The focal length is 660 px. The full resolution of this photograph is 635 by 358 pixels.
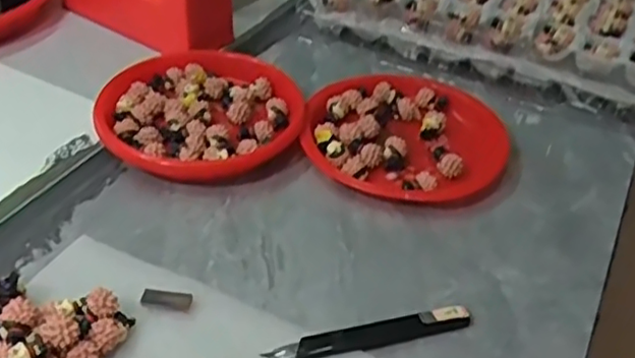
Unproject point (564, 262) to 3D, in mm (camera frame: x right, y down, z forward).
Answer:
(190, 65, 508)

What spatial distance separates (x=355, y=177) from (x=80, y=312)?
9.87 inches

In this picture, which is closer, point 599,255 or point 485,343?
point 485,343

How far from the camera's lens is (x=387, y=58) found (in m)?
0.772

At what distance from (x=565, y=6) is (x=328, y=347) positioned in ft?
1.806

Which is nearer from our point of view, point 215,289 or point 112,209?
point 215,289

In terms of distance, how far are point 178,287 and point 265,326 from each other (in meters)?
0.070

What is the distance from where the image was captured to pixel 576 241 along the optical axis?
52.8cm

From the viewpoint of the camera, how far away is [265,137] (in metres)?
0.591

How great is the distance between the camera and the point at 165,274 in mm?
473

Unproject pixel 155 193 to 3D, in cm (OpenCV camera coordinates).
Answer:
(-13.5, 1.2, 55.0)

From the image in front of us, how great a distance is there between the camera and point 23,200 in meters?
0.536

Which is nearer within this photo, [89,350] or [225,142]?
[89,350]

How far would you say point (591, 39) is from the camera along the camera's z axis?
0.739m

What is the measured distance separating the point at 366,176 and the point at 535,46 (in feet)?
0.920

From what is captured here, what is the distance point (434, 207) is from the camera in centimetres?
53.5

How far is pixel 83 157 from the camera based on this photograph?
22.98 inches

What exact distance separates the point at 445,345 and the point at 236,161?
0.230 metres

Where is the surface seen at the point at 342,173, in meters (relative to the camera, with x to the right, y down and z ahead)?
(0.021, -0.005, 0.557)

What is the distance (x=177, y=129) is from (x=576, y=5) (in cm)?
50.3

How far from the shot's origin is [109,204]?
1.760ft

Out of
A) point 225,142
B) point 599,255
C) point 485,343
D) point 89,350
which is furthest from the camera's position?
point 225,142

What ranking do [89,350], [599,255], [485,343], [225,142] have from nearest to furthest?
[89,350] → [485,343] → [599,255] → [225,142]
